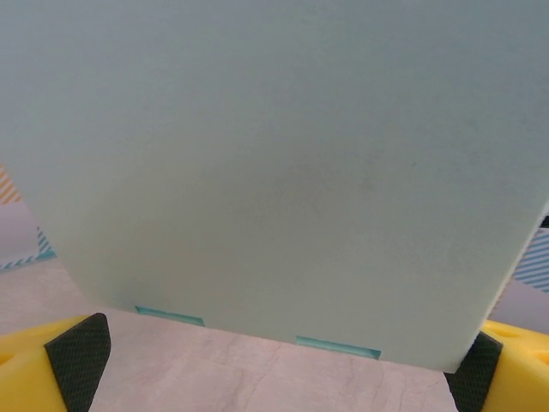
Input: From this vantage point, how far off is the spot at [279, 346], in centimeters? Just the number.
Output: 40.6
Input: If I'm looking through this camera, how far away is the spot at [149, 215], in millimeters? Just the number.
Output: 71
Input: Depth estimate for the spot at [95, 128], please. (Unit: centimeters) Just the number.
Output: 6.1
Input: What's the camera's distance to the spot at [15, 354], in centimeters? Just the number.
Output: 6.9
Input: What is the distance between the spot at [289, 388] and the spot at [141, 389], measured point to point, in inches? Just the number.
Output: 5.9
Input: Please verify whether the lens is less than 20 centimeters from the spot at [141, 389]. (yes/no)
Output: no
